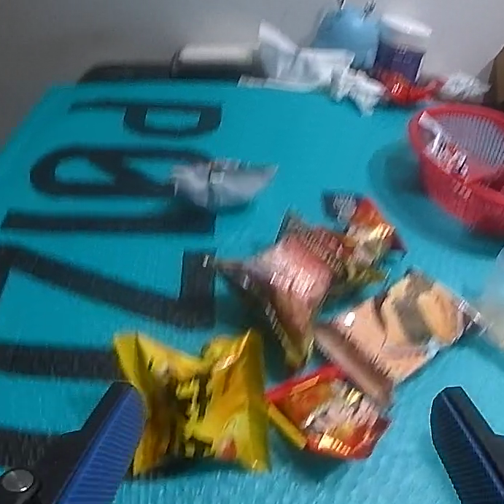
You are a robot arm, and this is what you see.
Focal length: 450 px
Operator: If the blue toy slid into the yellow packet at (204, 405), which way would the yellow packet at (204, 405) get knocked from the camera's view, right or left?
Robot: Left.
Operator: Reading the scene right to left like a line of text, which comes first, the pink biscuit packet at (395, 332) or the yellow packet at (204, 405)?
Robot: The pink biscuit packet.
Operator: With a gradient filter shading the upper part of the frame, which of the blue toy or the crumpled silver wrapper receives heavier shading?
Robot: The blue toy.
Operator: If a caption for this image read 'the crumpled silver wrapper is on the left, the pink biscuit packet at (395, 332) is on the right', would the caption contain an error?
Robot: No.
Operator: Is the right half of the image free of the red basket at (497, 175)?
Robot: No.
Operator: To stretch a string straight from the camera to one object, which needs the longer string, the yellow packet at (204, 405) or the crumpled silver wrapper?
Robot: The crumpled silver wrapper.
